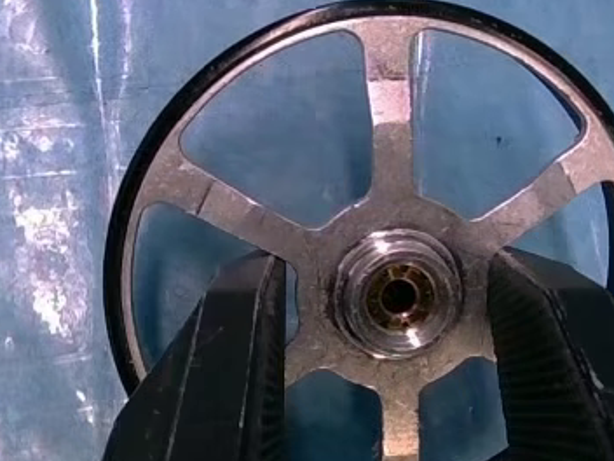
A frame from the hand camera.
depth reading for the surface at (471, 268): 9.7 cm
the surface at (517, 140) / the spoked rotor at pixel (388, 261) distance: 6.6 cm
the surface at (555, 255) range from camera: 14.0 cm
